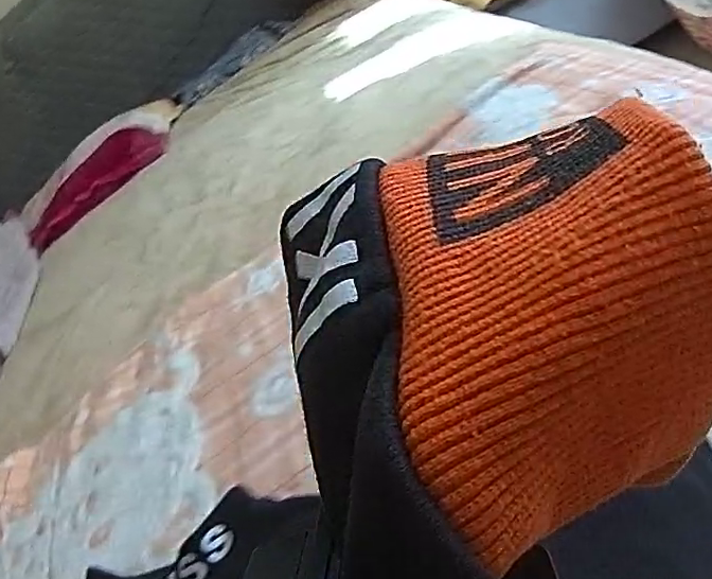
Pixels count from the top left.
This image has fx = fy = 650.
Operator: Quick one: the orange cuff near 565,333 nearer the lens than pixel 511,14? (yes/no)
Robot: yes
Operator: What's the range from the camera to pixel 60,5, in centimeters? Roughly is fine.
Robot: 175 cm
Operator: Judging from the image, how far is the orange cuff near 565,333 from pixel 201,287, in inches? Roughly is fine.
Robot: 26 in
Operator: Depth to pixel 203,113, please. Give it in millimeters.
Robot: 1465 mm
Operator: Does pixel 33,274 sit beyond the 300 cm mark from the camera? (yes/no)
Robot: no
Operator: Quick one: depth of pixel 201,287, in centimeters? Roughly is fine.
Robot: 70 cm
